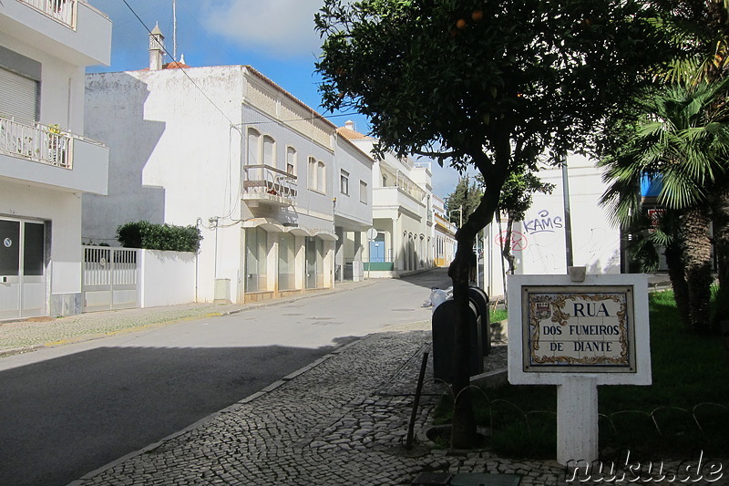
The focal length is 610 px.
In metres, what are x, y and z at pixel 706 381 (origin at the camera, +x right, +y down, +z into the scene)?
(3.70, 1.50, 6.58)

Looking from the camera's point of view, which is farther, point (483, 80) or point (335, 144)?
point (335, 144)

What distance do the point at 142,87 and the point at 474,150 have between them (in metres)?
20.8

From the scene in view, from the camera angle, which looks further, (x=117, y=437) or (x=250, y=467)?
(x=117, y=437)

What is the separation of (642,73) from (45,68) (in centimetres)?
1477

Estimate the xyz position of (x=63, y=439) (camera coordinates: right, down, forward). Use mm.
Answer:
(-2821, 1835, 5695)

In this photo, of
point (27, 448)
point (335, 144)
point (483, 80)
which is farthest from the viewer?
point (335, 144)

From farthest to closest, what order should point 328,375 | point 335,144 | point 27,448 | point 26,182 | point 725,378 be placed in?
1. point 335,144
2. point 26,182
3. point 328,375
4. point 725,378
5. point 27,448

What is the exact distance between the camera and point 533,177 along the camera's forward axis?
1411 cm

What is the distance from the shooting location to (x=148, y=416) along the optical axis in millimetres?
6566

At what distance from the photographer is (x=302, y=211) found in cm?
2809

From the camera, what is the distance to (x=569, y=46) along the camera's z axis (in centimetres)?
474

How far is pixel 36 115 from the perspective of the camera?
49.7 feet

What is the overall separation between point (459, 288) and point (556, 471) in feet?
5.27

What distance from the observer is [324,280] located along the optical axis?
1238 inches

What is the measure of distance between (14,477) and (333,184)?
92.9 ft

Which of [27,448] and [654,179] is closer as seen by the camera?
[27,448]

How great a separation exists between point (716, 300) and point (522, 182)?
6.46 metres

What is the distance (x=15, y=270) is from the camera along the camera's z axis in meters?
14.6

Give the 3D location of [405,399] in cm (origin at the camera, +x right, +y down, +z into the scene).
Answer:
(47, 180, 696)

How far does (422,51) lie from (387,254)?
39853mm

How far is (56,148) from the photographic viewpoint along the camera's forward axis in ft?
48.6

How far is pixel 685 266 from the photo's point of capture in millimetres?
9367
